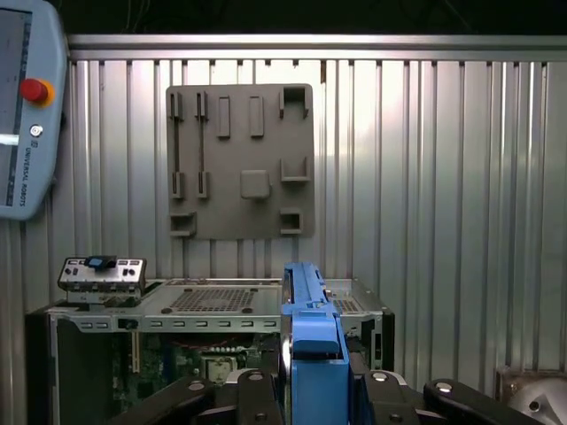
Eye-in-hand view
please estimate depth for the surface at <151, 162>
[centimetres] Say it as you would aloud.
Fifty centimetres
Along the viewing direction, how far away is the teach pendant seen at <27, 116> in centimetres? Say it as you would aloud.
Forty-six centimetres
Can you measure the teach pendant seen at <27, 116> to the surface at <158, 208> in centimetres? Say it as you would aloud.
Twenty-one centimetres
